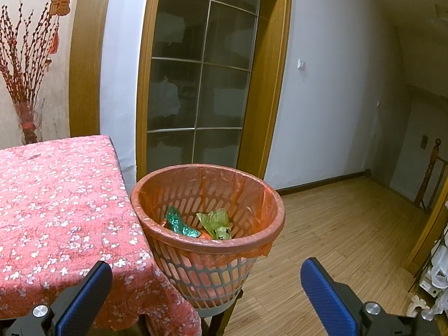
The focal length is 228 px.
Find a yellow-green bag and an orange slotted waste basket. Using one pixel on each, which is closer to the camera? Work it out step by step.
Yellow-green bag: at (217, 223), depth ≈ 52.5 cm
Orange slotted waste basket: at (208, 270), depth ≈ 33.3 cm
Comparison: 33.3 < 52.5
Closer to the camera: orange slotted waste basket
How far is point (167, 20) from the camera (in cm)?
123.1
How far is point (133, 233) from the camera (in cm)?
26.4
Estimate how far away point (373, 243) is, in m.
1.720
